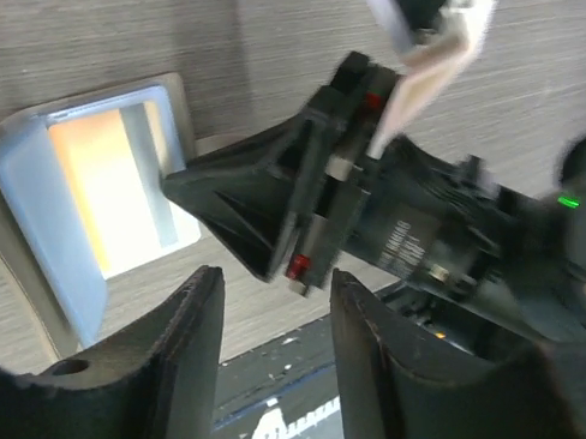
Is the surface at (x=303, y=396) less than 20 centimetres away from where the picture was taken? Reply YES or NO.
NO.
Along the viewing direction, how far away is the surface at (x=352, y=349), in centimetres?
Its depth is about 9.9 centimetres.
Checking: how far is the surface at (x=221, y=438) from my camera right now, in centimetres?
Looks like 39.0 centimetres.
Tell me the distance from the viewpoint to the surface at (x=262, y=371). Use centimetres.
Roughly 38.9 centimetres from the viewpoint.
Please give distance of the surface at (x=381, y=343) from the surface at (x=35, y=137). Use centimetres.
Somewhere around 18.6 centimetres.
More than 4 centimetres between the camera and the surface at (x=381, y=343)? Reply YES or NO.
YES.
